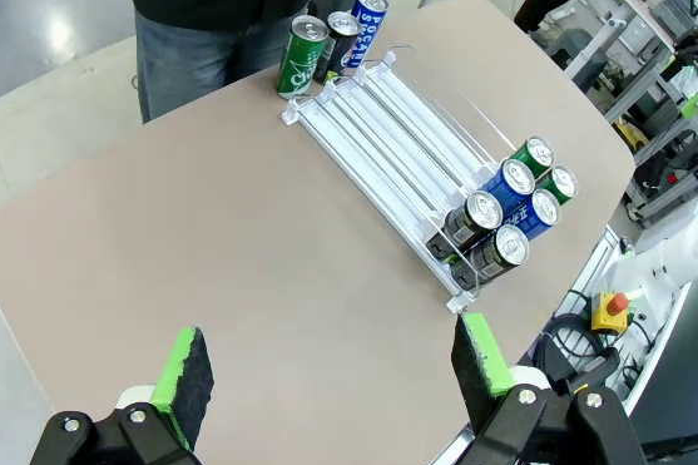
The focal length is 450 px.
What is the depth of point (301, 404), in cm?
49.6
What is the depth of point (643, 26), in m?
2.843
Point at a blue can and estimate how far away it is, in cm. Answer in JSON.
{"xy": [370, 5], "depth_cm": 64.6}
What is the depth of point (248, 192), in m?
0.604
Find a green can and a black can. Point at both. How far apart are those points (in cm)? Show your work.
Green can: at (310, 30), depth ≈ 59.2 cm
Black can: at (345, 29), depth ≈ 63.8 cm
Offset across the image ≈ 5.8 cm
Depth offset = 63.8 - 59.2 = 4.6 cm
Distance = √(offset across the image² + depth offset²) = √(5.8² + 4.6²) = 7.4 cm
